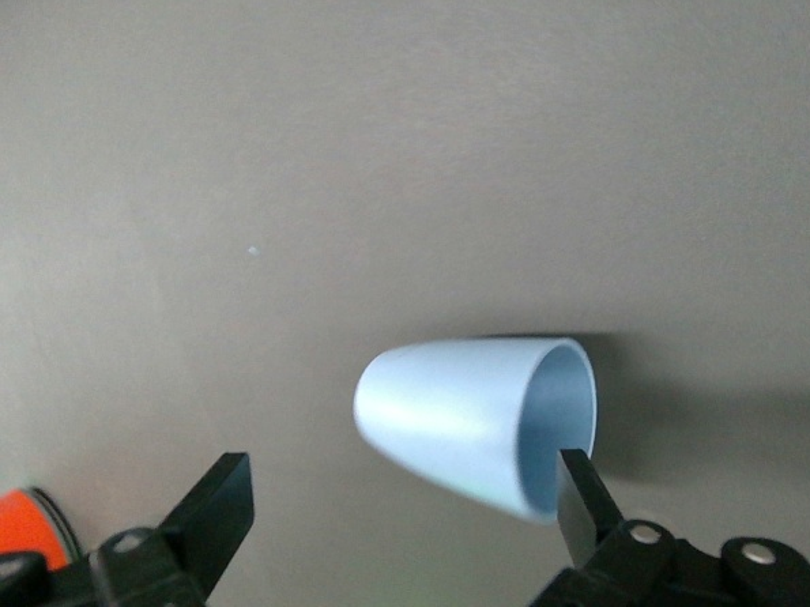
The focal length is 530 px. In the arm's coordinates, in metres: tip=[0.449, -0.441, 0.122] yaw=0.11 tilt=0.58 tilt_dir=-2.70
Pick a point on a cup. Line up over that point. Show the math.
Cup: at (437, 410)
Going straight down, the gripper lands at: (488, 408)
Gap right in the picture ~ -0.025 m
Gap up in the picture ~ -0.009 m
Picture right, in the arm's axes = (cos(yaw), sin(yaw)) = (cos(0.11), sin(0.11)) = (0.994, 0.110)
Picture up, in the arm's axes = (-sin(yaw), cos(yaw)) = (-0.110, 0.994)
Move = gap right * picture right + gap up * picture up = -0.025 * (0.994, 0.110) + (-0.009) * (-0.110, 0.994) = (-0.024, -0.012) m
New position = tip + move = (0.449, -0.441) + (-0.024, -0.012) = (0.425, -0.453) m
Length of the move = sqrt((-0.024)**2 + (-0.012)**2) = 0.027 m
Lined up to begin with (within 0.02 m)? 0.027 >= 0.02, so no
